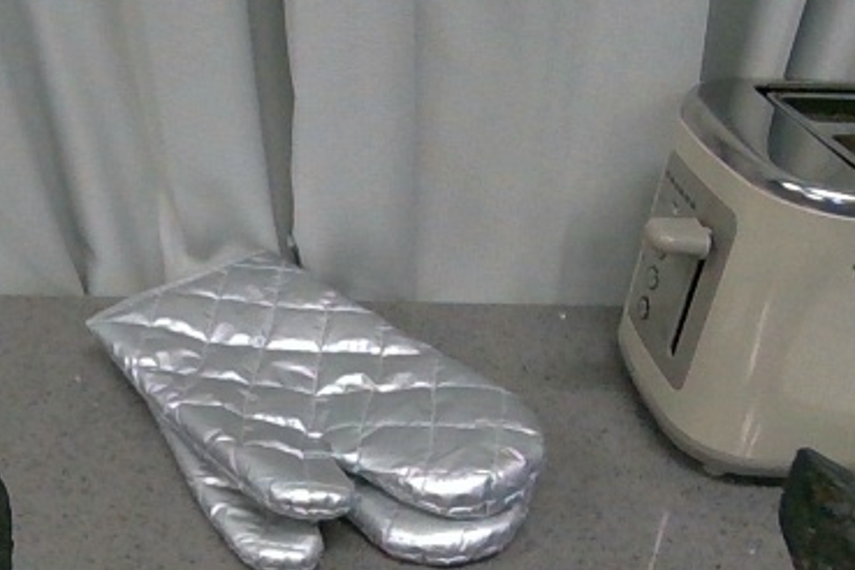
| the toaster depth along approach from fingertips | 30.8 cm |
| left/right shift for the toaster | Right 25.1 cm |
